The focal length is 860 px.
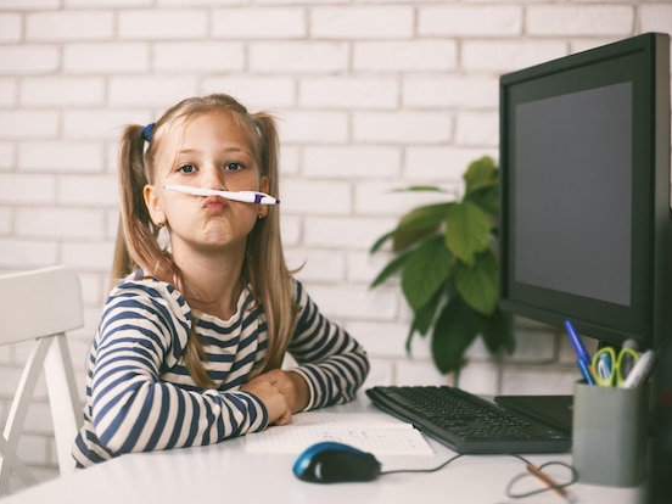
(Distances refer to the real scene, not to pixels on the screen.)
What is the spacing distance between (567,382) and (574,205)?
2.63 ft

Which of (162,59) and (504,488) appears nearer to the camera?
(504,488)

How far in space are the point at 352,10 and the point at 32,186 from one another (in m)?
0.94

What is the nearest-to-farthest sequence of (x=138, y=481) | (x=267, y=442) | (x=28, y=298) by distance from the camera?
(x=138, y=481) < (x=267, y=442) < (x=28, y=298)

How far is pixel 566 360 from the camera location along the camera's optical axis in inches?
78.9

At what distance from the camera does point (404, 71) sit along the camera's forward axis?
2.04 m

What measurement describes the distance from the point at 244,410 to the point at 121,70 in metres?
1.28

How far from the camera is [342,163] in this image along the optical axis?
2.07 meters

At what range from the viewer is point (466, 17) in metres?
2.01

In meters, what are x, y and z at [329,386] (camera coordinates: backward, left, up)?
(-1.44, 0.01, -0.23)

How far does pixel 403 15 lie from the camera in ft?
6.67

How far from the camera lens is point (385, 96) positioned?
2.05m

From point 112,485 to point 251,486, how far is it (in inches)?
5.7

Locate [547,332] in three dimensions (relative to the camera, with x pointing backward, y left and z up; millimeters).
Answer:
(-2001, -492, -188)

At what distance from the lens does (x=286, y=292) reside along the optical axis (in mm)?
1530

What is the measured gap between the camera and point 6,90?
88.7 inches

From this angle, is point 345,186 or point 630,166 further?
point 345,186

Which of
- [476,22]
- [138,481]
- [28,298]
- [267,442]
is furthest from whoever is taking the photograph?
[476,22]

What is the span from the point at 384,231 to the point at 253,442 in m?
1.01

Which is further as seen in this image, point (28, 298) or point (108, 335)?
point (28, 298)

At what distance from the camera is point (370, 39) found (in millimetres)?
2048

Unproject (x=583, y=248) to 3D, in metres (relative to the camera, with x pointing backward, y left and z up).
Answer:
(-1.29, -0.37, 0.00)

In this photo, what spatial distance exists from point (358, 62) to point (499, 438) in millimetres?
1187
